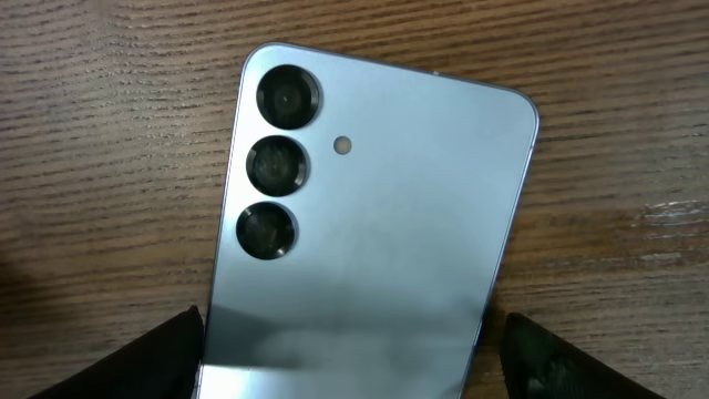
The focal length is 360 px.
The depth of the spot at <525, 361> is 8.2 cm.
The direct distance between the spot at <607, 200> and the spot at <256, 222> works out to 8.9 cm.
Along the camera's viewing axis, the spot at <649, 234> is 9.1 cm out.
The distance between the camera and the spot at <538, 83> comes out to 8.7 cm.
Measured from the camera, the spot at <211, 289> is 9.4 cm away.
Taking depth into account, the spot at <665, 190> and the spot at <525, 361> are 5.6 cm apart.
